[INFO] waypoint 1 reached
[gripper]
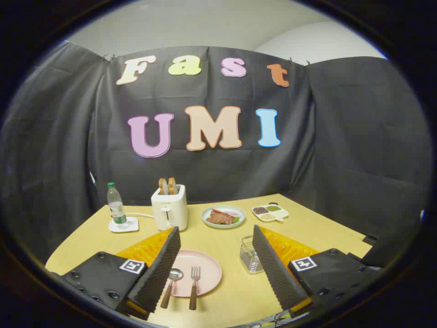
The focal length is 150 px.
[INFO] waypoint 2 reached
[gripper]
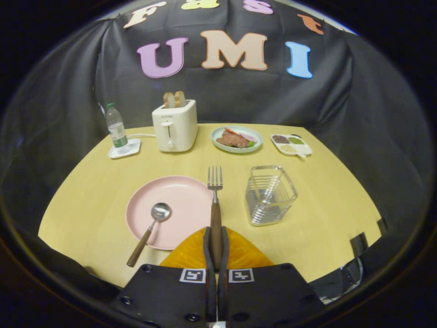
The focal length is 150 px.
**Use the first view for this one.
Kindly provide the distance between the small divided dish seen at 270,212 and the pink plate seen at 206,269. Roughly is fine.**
roughly 0.45 meters

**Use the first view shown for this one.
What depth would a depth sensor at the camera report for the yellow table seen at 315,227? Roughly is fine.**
roughly 0.48 meters

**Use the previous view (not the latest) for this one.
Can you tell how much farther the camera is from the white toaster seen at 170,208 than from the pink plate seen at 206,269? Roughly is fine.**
roughly 0.18 meters

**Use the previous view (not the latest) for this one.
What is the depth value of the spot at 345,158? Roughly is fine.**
roughly 0.72 meters

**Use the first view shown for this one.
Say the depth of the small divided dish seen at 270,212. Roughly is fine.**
roughly 0.65 meters

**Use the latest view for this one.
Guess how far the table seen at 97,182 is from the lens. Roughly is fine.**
roughly 0.38 meters

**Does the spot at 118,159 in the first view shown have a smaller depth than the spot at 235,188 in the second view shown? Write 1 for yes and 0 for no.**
0

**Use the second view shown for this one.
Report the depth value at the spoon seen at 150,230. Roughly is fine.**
roughly 0.24 meters

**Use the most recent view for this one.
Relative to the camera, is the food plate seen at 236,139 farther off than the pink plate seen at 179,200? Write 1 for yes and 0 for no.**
1

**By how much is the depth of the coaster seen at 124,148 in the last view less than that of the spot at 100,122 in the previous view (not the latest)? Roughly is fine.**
0.24 meters

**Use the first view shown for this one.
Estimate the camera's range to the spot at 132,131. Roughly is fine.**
roughly 0.81 meters

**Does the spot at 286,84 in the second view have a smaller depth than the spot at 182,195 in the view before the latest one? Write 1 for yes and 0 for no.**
0

